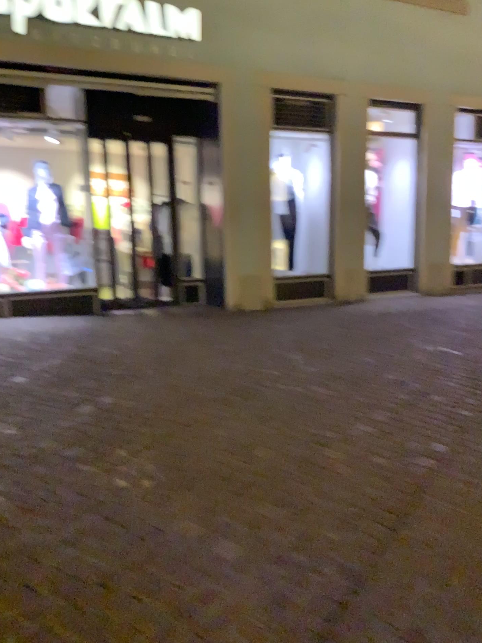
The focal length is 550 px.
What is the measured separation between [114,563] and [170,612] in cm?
31

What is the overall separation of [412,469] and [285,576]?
3.52ft

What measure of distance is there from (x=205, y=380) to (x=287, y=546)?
6.26 feet

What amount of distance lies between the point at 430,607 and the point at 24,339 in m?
3.76

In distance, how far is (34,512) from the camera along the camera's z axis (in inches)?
86.9

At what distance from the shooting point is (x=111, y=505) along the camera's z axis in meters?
2.29

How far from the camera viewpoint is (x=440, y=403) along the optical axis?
11.9 feet

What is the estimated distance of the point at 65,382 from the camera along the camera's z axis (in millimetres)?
3657

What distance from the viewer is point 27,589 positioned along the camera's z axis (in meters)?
1.80

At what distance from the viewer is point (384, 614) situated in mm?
1796

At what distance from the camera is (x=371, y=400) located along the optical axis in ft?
11.9

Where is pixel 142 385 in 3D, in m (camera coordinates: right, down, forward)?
(-0.67, 0.43, 3.72)

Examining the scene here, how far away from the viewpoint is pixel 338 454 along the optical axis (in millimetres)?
2854

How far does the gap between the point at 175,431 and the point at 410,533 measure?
1352 mm

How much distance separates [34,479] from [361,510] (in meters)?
1.44

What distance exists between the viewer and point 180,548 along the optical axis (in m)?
2.05

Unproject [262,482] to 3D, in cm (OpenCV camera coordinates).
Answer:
(10, 75, 254)

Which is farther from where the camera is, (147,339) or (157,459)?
(147,339)

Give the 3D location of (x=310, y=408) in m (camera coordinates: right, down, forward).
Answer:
(0.44, 0.55, 3.46)
